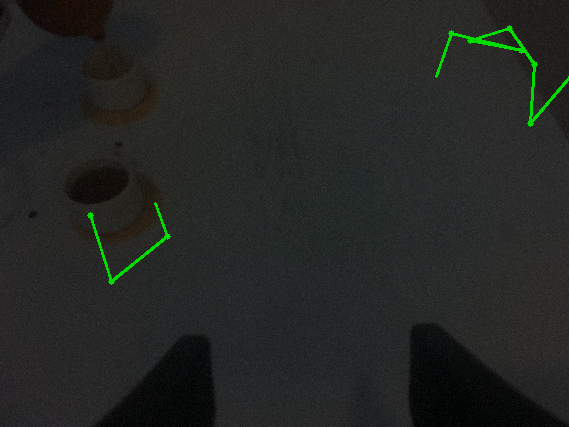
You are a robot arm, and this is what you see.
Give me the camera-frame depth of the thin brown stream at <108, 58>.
I'd say 0.522 m.
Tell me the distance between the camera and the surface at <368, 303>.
Roughly 0.399 m.
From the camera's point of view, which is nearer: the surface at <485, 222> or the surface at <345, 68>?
Going with the surface at <485, 222>.
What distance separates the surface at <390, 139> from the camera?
I'd estimate 0.504 m.
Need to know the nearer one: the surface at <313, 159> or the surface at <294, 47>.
Going with the surface at <313, 159>.
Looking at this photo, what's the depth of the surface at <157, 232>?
0.444 m from the camera.
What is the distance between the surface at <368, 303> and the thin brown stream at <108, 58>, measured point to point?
0.339 m or so.
